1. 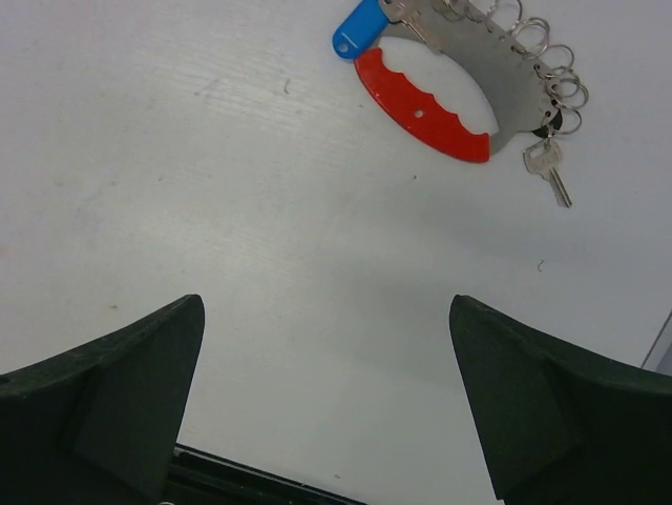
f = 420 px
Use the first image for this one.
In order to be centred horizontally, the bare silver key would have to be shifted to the left.
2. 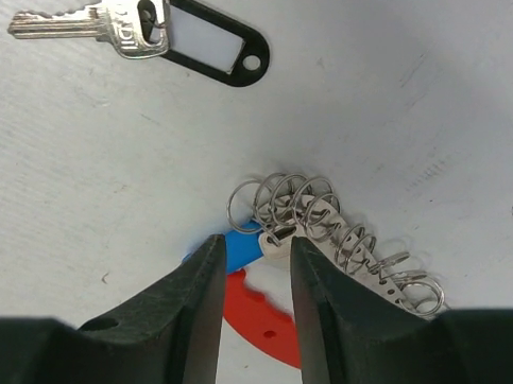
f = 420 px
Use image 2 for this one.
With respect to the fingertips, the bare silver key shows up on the left side of the frame.
